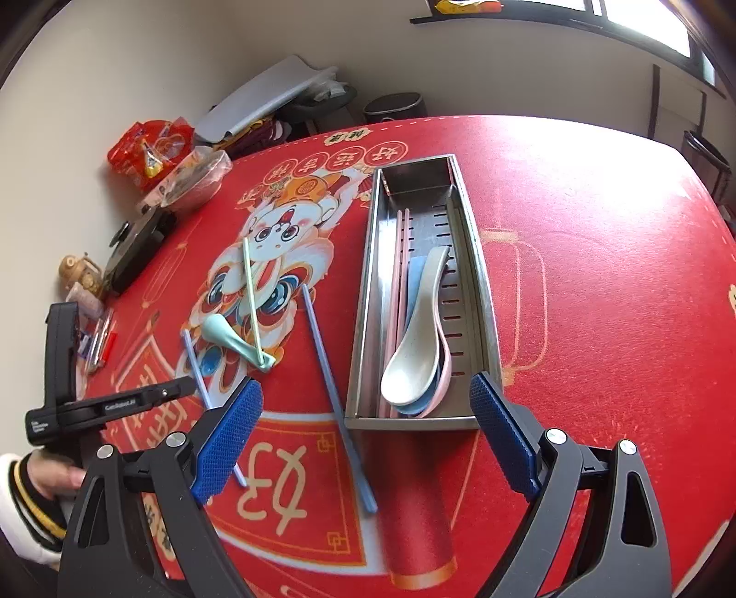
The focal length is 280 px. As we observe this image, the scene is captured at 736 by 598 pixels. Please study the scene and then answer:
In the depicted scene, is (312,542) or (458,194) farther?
(458,194)

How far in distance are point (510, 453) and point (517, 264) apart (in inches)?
7.73

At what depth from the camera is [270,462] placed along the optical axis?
0.666 ft

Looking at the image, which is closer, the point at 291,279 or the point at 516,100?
the point at 291,279

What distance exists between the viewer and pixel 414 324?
0.676 feet

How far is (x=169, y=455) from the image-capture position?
0.202 feet

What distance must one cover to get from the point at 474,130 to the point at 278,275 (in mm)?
374

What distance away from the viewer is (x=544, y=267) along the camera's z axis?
0.215 metres

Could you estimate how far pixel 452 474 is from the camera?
160 mm

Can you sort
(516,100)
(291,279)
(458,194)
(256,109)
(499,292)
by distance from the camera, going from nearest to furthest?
(499,292), (458,194), (291,279), (256,109), (516,100)

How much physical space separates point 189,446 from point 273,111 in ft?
3.453

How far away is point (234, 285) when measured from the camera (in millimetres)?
340

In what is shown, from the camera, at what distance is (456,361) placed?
0.201 m

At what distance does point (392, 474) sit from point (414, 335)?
0.101m

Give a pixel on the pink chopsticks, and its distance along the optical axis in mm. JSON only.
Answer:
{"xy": [396, 295], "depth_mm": 245}

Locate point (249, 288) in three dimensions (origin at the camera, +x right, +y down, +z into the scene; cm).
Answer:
(-13.6, -2.0, 32.2)

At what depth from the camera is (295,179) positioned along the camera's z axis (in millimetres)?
444

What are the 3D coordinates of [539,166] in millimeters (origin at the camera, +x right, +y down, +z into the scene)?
(228, -179, 284)
